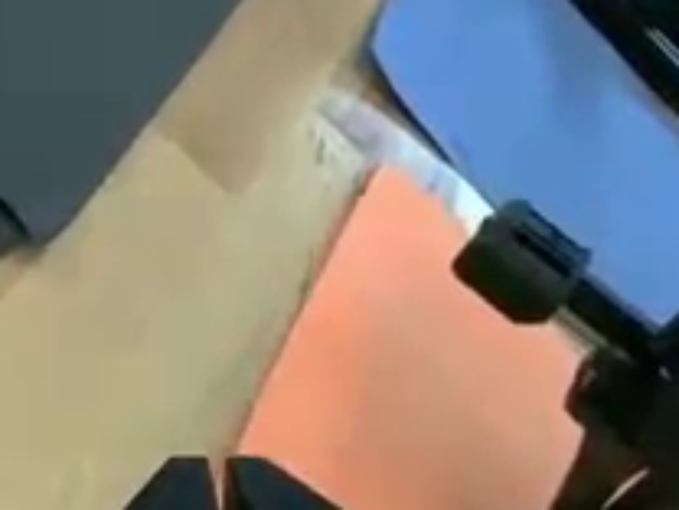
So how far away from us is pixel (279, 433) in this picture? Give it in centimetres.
33.6 centimetres
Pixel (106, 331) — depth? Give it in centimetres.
30.6 centimetres
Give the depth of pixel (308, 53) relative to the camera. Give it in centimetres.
46.4 centimetres
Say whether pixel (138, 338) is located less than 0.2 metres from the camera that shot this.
no
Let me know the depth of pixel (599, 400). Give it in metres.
0.342 metres
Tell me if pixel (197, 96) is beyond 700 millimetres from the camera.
no
